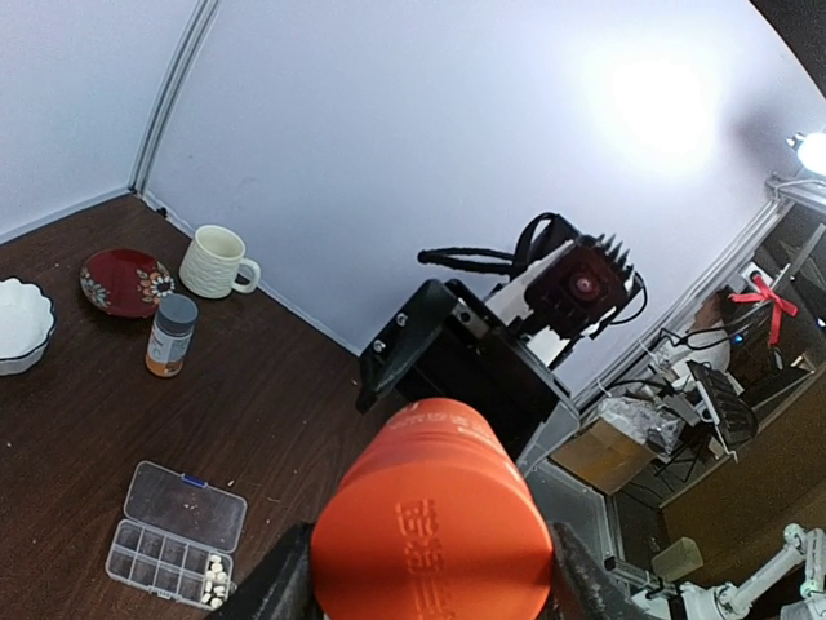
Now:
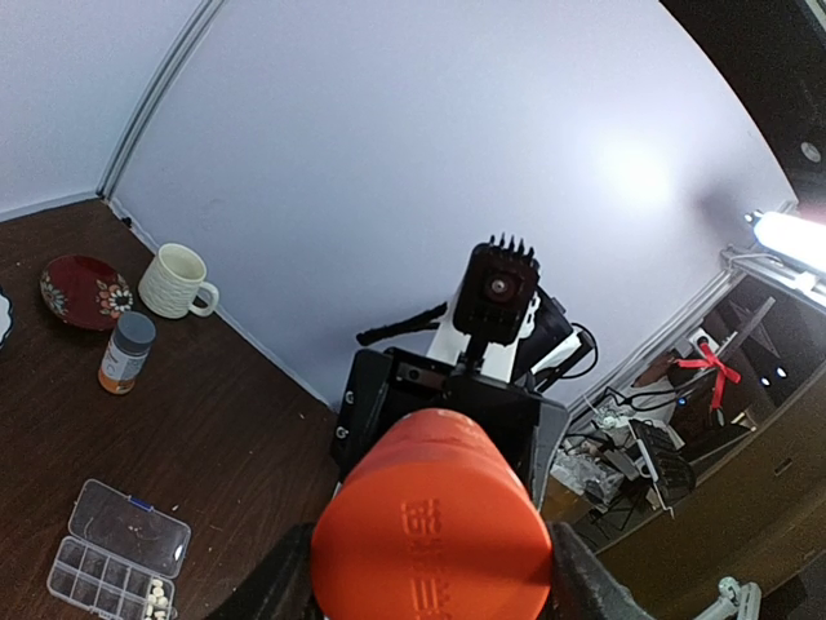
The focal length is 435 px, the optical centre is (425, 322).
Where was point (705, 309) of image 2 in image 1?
[755, 242]
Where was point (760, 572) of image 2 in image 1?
[825, 521]
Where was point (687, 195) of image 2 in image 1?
[725, 124]
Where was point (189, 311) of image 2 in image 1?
[231, 290]
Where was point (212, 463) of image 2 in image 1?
[266, 435]
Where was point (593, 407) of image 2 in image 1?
[648, 351]
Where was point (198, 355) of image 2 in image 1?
[245, 332]
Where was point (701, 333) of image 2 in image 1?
[753, 268]
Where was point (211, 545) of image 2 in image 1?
[268, 517]
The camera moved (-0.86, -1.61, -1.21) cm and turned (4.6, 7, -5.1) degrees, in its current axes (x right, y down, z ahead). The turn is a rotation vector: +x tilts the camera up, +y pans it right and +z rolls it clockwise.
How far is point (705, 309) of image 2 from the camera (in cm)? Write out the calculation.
Same point in image 1: (755, 242)
Lens distortion: too large to triangulate
Estimated depth ≈ 68.4 cm
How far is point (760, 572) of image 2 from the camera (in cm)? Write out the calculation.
Same point in image 1: (825, 521)
Lens distortion: too large to triangulate
Estimated depth ≈ 159.5 cm
